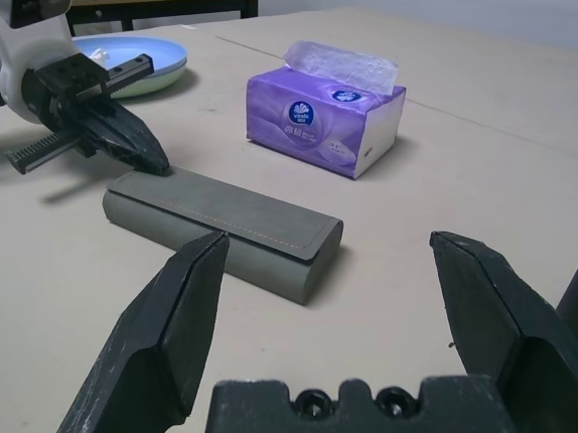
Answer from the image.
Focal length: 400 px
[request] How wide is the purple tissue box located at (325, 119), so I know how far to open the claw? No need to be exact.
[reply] 14 cm
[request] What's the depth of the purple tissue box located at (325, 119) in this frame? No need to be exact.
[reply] 33 cm
